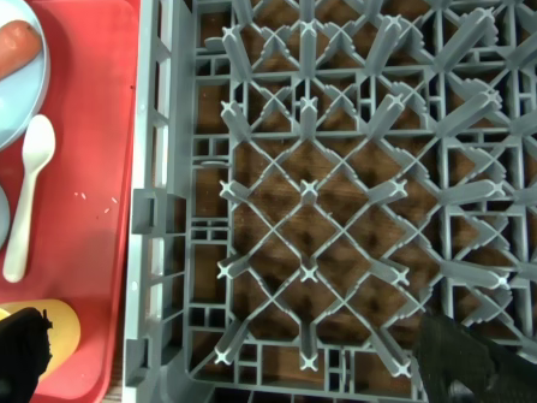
### If the image is split into two equal columns numbered 0 and 1 from the left, which holds the red tray at pixel (85, 7), column 1 or column 0?
A: column 1 B: column 0
B

### If the gripper visits the orange carrot and then comes home, is the outward part of the trip rightward as seen from the wrist camera?
A: no B: yes
A

### Camera's-eye view: which sideways move, right or left, would risk hitting the orange carrot?
A: right B: left
B

